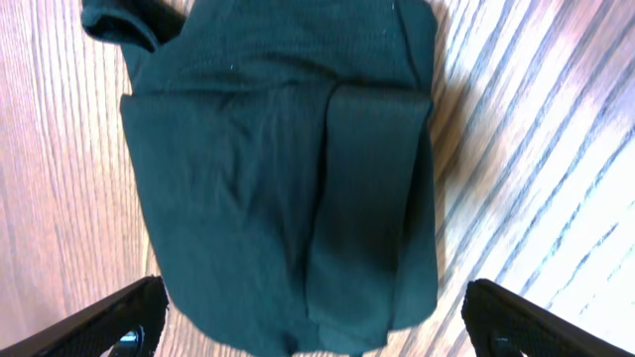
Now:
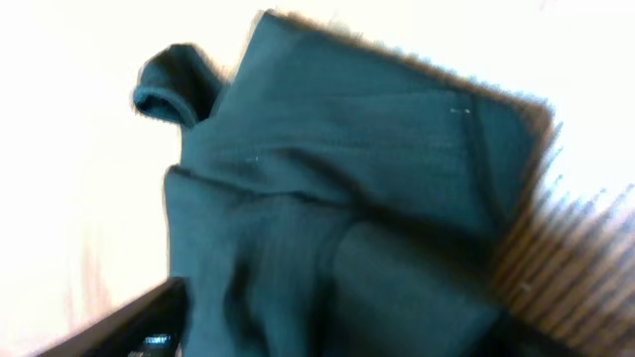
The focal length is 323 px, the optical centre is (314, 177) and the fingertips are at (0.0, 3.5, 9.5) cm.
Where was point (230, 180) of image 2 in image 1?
[211, 87]
